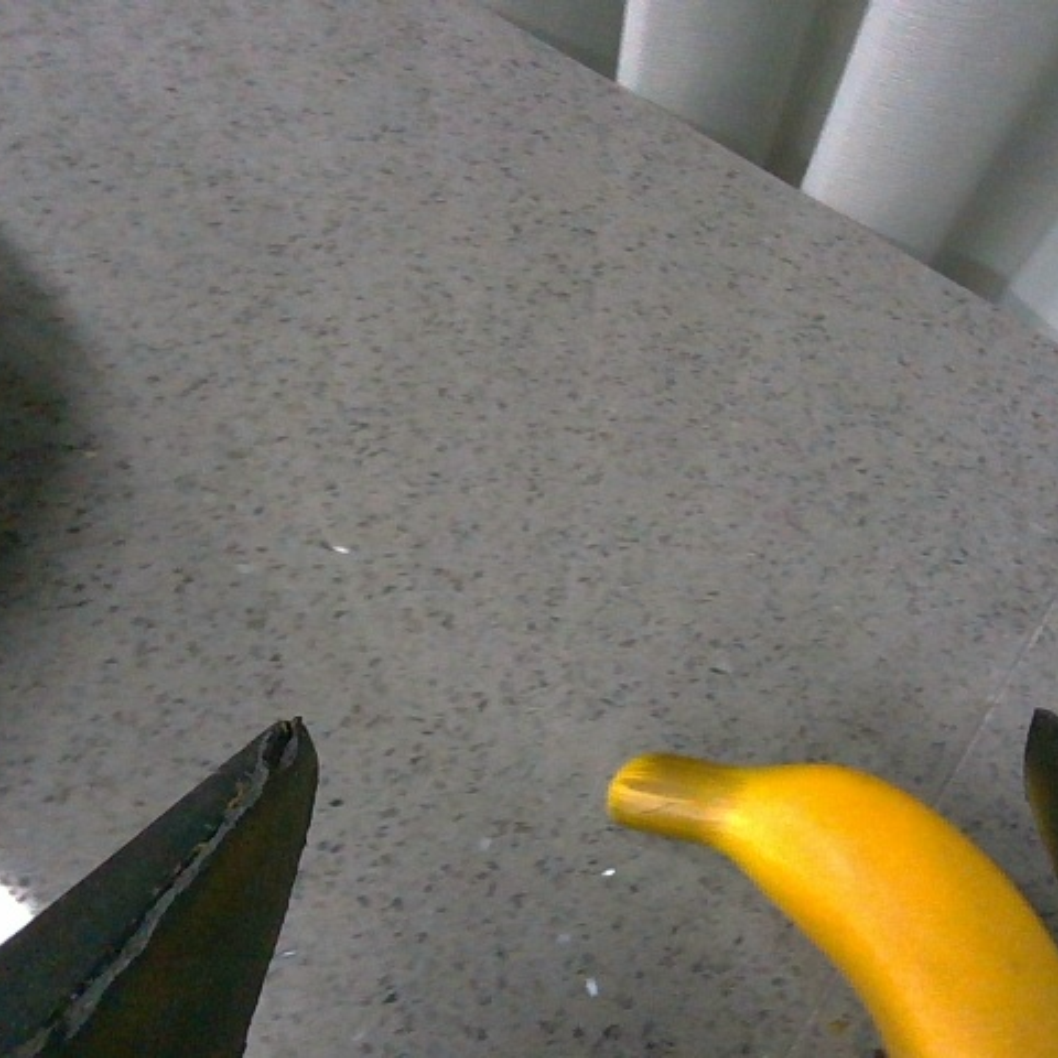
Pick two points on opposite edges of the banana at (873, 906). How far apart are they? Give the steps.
True size ≈ 3.6 cm
Endpoints: (829, 958), (947, 821)
Size in pixels = sqrt((947 - 829)^2 + (958 - 821)^2) = 181 px
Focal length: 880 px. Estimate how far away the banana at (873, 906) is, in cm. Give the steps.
Distance = focal length * true size / size in pixels = 880 * 3.6 / 181 = 17.5 cm
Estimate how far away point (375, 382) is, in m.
0.254
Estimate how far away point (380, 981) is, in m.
0.183
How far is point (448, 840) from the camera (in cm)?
19.7
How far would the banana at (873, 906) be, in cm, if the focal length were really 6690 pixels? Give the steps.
Distance = focal length * true size / size in pixels = 6690 * 3.6 / 181 = 133.1 cm
